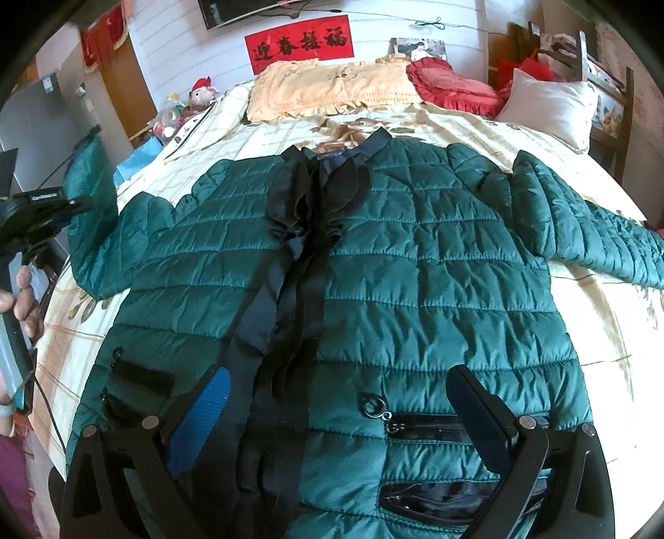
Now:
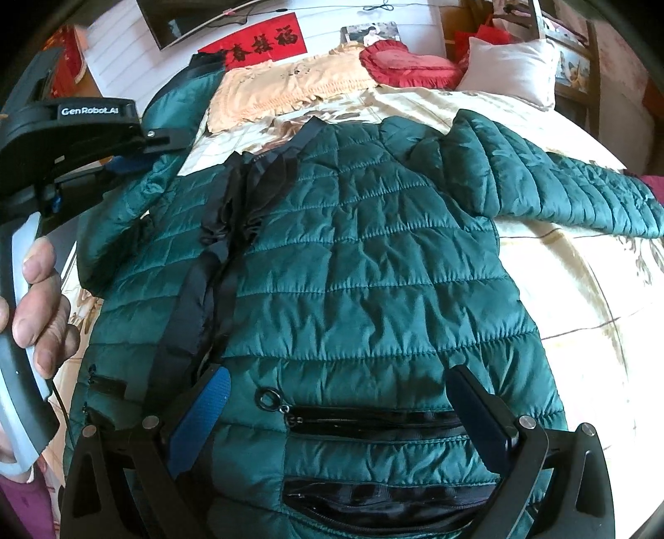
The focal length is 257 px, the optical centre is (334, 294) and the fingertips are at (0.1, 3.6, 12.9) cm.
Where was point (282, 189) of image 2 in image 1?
[357, 196]
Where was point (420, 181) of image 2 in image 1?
[492, 215]
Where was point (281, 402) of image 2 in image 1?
[384, 409]
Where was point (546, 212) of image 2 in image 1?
[587, 260]
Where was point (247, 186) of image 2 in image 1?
[320, 185]
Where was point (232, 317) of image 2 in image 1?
[322, 320]
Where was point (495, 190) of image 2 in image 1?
[553, 236]
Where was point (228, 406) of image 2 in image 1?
[322, 412]
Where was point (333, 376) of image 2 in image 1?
[436, 386]
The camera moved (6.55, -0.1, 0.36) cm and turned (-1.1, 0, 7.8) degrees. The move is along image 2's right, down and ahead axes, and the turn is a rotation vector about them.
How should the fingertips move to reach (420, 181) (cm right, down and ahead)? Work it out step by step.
Match in image 1: (492, 215)
Lens distortion: too large to triangulate
Depth ≈ 20.1 cm
Right of the camera ≈ 7.6 cm
Down from the camera ≈ -9.9 cm
From the fingertips = (right, down, depth) - fingertips = (7.6, -9.9, 20.1) - (0.1, 3.6, 12.9) = (7.5, -13.5, 7.2) cm
Would the fingertips close on that exact spot? no
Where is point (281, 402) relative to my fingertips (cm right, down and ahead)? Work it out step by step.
Match in image 1: (384, 409)
Lens distortion: too large to triangulate
Depth ≈ 13.0 cm
Right of the camera ≈ -2.9 cm
Down from the camera ≈ 6.0 cm
From the fingertips = (right, down, depth) - fingertips = (-2.9, 6.0, 13.0) - (0.1, 3.6, 12.9) = (-3.0, 2.4, 0.1) cm
Would the fingertips close on that exact spot? no
